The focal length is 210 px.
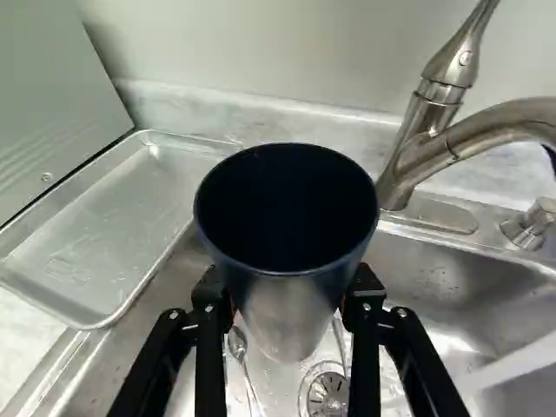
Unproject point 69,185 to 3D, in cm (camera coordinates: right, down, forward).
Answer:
(-32.8, -4.9, 30.7)

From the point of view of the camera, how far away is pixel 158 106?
38.7cm

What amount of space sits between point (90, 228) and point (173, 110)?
0.813 ft

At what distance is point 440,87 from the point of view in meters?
0.185

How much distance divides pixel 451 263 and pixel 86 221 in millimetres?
519

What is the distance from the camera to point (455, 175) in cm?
32.8

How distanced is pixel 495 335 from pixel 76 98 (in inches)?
28.94

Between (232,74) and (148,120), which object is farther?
(148,120)

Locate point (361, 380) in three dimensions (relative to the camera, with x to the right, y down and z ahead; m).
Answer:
(0.032, 0.068, 0.085)

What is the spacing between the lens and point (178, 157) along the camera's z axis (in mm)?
382

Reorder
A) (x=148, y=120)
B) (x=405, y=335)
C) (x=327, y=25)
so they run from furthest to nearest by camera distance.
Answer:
(x=148, y=120) > (x=327, y=25) > (x=405, y=335)

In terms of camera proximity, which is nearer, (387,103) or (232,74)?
(387,103)

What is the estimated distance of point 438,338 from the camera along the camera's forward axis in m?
0.356

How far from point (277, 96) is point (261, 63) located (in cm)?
5.1

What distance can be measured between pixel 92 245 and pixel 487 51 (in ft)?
1.800

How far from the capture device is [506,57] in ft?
0.768

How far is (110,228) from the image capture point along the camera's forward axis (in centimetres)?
27.9

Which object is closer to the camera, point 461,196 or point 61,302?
point 61,302

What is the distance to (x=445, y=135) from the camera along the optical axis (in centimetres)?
17.3

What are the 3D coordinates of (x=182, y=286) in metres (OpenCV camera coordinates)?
(-0.133, 0.090, 0.268)

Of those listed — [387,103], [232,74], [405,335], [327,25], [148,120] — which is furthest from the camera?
[148,120]

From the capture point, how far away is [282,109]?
0.336 metres

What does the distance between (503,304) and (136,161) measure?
2.081 feet
